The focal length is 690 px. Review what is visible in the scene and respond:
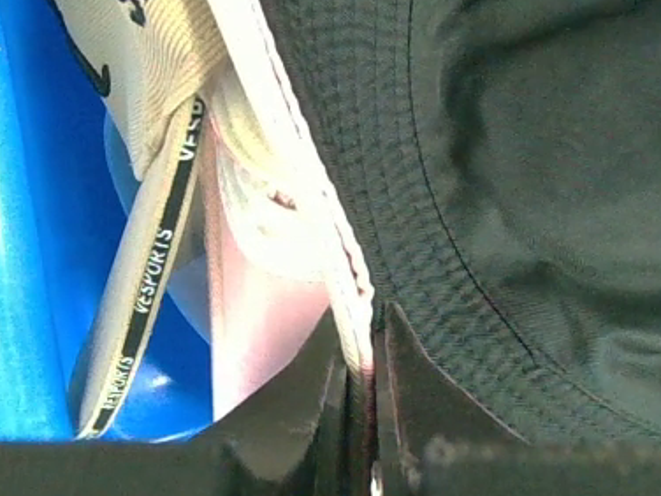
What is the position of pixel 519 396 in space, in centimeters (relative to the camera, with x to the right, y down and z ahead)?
(4.7, 3.7, 16.8)

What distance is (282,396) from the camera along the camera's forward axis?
9.5 cm

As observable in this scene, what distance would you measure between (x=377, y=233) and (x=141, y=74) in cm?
6.1

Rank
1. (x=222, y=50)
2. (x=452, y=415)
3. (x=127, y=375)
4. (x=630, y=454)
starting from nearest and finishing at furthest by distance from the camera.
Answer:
(x=630, y=454) → (x=452, y=415) → (x=222, y=50) → (x=127, y=375)

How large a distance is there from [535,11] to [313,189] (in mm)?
119

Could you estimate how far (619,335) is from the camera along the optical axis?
0.590 ft

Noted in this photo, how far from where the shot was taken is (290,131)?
0.346 ft

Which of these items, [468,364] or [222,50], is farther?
[468,364]

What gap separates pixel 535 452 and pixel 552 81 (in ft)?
0.57

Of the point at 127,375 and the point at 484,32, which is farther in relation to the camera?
the point at 484,32

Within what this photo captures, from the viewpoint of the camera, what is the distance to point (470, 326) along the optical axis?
6.53 inches

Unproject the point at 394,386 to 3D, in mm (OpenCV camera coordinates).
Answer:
(9, 20, 98)

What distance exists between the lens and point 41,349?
0.512ft

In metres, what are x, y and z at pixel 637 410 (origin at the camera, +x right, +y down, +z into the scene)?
(0.085, 0.045, 0.184)

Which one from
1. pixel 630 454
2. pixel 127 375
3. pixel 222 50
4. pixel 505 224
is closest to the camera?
pixel 630 454

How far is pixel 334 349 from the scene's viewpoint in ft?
0.38

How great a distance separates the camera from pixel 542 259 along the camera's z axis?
0.18 m

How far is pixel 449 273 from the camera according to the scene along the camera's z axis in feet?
0.54

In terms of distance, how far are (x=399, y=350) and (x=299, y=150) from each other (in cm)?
3.7

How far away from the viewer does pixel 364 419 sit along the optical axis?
111 mm

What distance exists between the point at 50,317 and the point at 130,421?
0.475 feet

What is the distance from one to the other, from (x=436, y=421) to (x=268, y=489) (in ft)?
0.15

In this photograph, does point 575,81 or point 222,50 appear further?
point 575,81
